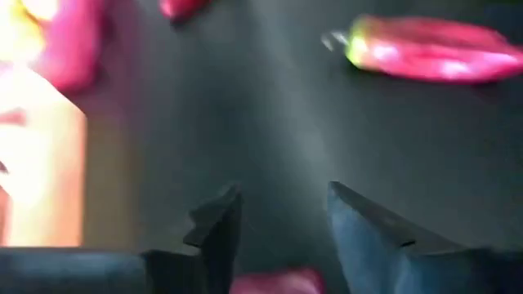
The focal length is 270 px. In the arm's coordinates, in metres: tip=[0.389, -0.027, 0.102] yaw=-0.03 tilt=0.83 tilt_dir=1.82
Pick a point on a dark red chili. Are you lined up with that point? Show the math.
Dark red chili: at (425, 51)
Spot straight below the gripper: (317, 231)
Error right in the image ~ 0.097 m
Error up in the image ~ 0.125 m
Image right, in the arm's axes = (cos(yaw), sin(yaw)) = (cos(-0.03), sin(-0.03)) = (1.000, -0.030)
Image up, in the arm's axes = (-sin(yaw), cos(yaw)) = (0.030, 1.000)
Move = error right * image right + error up * image up = 0.097 * (1.000, -0.030) + 0.125 * (0.030, 1.000) = (0.101, 0.122) m
Goal = tip + move = (0.389, -0.027) + (0.101, 0.122) = (0.490, 0.095) m
Length of the move = sqrt(0.101**2 + 0.122**2) = 0.158 m
Lined up (within 0.02 m)? 0.158 >= 0.02, so no
